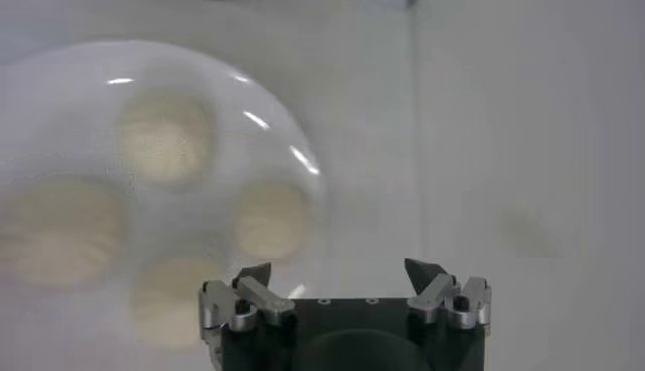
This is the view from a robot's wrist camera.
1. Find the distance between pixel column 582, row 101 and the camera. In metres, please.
0.328 metres
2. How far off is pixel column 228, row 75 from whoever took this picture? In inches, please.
13.2 inches
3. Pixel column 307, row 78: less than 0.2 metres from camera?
no
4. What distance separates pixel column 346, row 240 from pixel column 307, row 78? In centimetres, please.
19.9 centimetres
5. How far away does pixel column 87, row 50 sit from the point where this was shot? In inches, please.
10.8 inches
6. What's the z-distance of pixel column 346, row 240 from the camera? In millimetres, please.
399 millimetres
